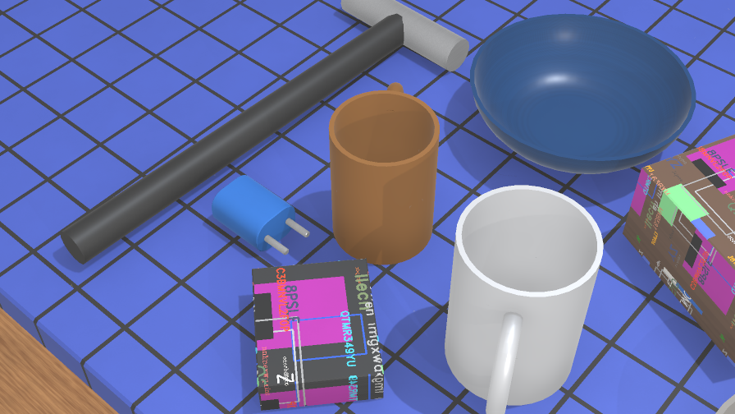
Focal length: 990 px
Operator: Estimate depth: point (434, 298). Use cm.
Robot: roughly 60.6 cm
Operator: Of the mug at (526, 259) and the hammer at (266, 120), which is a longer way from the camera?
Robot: the hammer
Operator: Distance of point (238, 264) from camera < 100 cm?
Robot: yes
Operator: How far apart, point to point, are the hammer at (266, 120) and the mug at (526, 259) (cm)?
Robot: roughly 21.7 cm
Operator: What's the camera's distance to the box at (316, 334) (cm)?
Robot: roughly 55.7 cm
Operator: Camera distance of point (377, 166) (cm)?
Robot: roughly 55.9 cm
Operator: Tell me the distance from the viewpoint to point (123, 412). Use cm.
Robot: roughly 57.5 cm
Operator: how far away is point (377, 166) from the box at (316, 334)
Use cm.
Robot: roughly 10.1 cm
